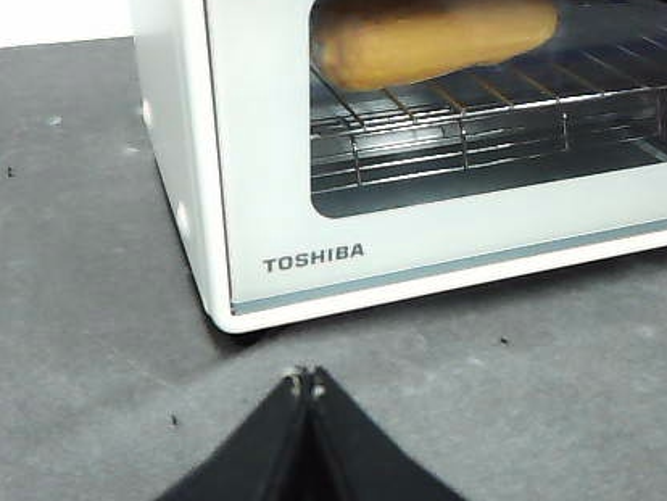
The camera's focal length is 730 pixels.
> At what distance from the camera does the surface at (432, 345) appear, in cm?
Somewhere near 32.5 centimetres.
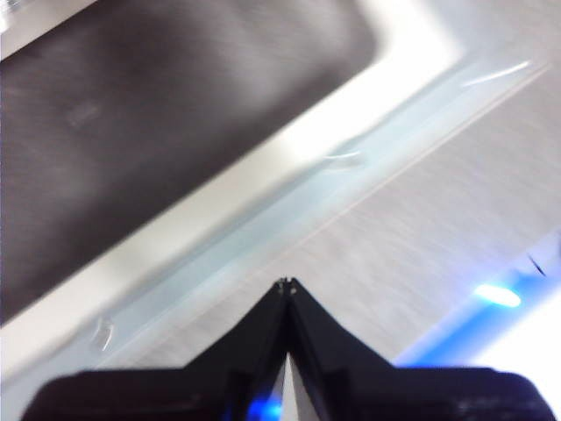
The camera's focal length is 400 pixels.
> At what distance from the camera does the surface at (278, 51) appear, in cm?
Somewhere near 22.7 centimetres.
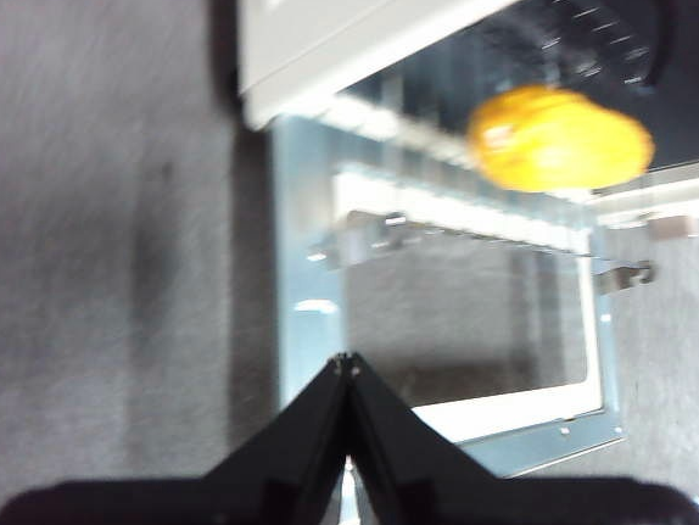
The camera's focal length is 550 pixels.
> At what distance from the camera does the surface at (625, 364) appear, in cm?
Somewhere near 51.2 centimetres.
